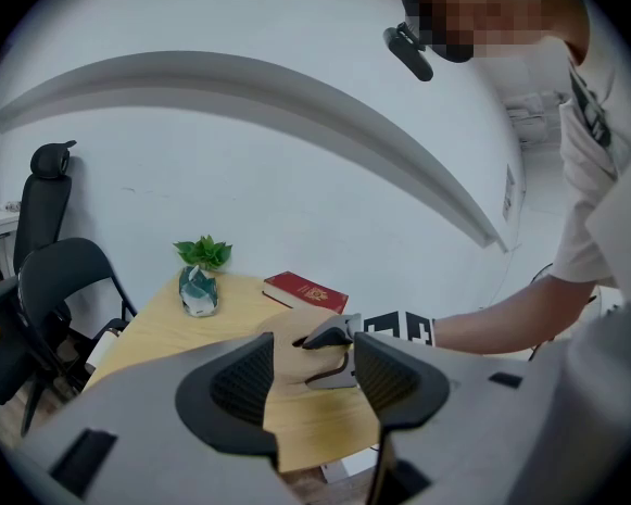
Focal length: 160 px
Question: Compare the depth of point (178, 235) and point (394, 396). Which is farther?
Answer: Point (178, 235).

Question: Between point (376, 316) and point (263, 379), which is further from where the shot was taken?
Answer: Point (376, 316).

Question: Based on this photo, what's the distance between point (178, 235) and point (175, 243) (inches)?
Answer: 1.4 inches.

